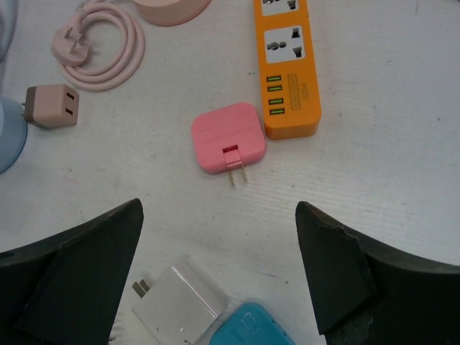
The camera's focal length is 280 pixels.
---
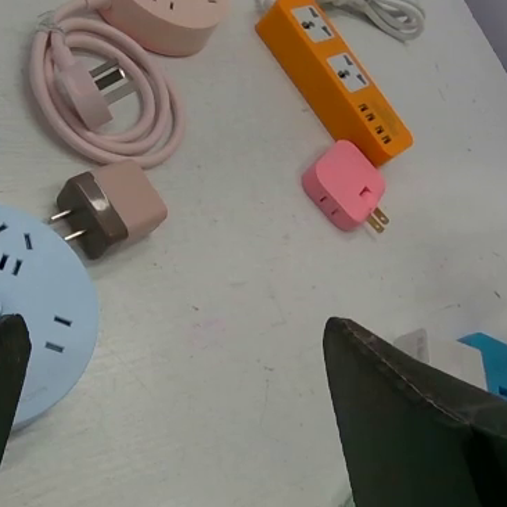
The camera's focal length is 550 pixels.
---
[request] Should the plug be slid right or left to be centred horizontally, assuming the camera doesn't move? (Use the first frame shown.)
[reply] right
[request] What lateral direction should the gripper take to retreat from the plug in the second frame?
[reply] right
